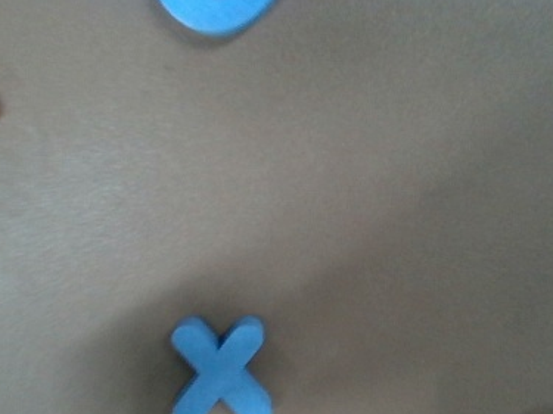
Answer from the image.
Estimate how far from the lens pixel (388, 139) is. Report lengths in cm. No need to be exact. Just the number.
16
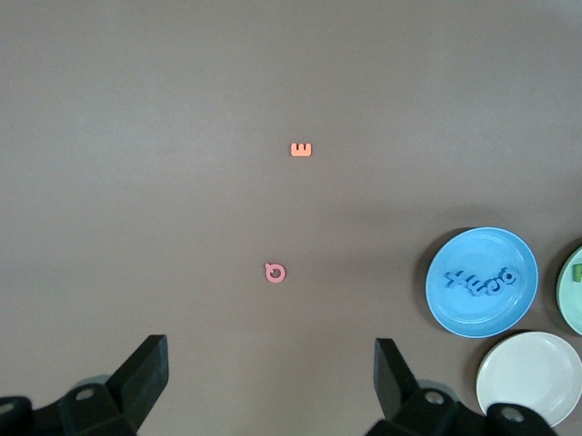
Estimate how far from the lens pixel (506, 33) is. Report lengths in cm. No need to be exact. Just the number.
57
